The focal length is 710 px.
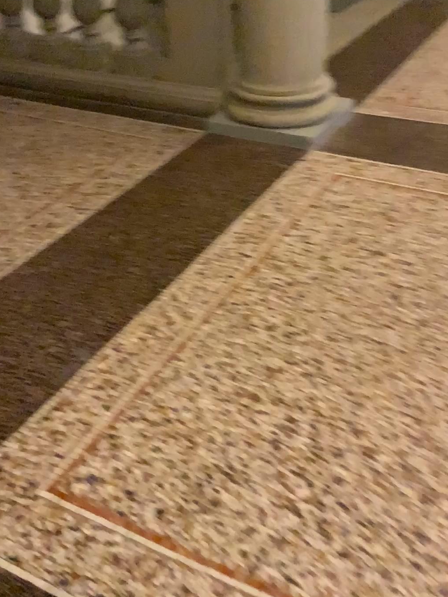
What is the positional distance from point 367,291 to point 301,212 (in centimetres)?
55

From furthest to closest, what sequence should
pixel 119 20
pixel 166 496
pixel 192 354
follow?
pixel 119 20
pixel 192 354
pixel 166 496

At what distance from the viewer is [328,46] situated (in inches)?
170

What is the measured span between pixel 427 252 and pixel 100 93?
2131 mm

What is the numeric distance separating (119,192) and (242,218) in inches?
21.9

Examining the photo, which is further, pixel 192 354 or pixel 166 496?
pixel 192 354

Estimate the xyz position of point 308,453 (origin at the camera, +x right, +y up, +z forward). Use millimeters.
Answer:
(194, -355, 1646)

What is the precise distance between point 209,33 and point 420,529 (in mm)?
2484

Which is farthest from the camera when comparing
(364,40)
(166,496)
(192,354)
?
(364,40)

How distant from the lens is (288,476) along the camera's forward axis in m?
1.59

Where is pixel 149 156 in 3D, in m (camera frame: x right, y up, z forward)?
(-0.33, 0.63, 3.10)

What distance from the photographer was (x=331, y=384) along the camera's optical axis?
1842 mm

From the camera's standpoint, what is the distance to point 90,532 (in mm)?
1495

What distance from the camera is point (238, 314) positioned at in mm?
2097

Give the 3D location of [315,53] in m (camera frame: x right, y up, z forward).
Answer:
(0.39, 1.05, 2.95)

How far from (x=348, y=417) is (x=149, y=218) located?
3.94 ft

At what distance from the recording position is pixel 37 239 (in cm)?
253

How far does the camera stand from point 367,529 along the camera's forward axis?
4.83ft

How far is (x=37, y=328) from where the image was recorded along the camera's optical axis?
209cm

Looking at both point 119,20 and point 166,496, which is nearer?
point 166,496

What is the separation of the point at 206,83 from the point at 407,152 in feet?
3.39

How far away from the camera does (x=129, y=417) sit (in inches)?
69.4
